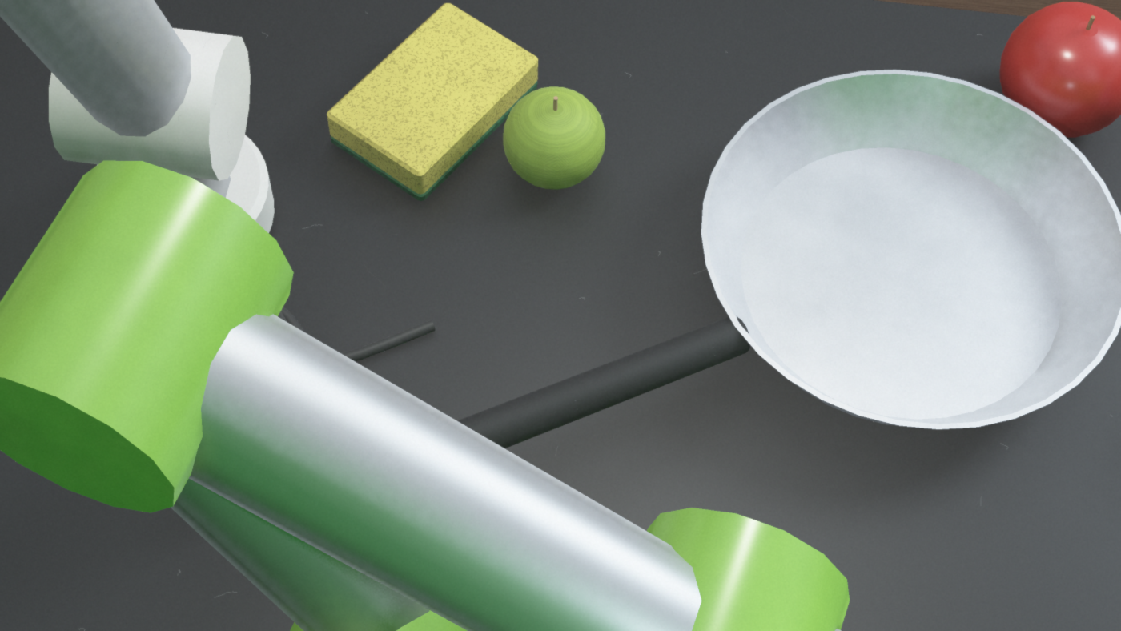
[request] Would you say the spot at 198,359 or the pan located at 887,261 is farther from the camera?
[reply] pan located at 887,261
[request] Is the camera more than 20 inches away from the sponge located at 432,101? Yes or no?
[reply] Yes
[request] What is the distance between the camera and the spot at 464,15 in inches? Leave out the unit.
[reply] 40.5
[request] Distance of the spot at 1035,42 from the lens in inches? Leave out the unit.
[reply] 38.6
[request] Estimate the camera's range to the spot at 1014,388. In inches, please. Leave out the unit.
[reply] 36.7
[request] Depth of the spot at 864,280 from the viewer in inches? Leave out the unit.
[reply] 38.0
[request] Under 60 inches from the camera, the spot at 862,429? Yes or no?
[reply] Yes
[request] I'd like to know the distance between the pan located at 887,261 and the sponge located at 432,101. In inches, please. Leave out the unit.
[reply] 11.2
